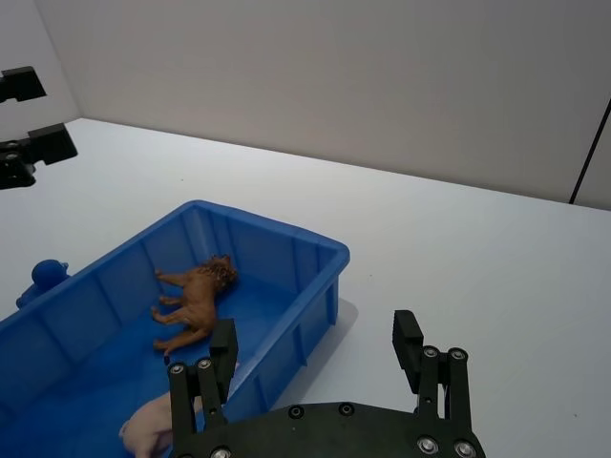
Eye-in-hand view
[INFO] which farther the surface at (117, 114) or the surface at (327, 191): The surface at (117, 114).
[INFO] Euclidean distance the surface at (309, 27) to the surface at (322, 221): 266 millimeters.
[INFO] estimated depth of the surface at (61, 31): 716 millimeters.
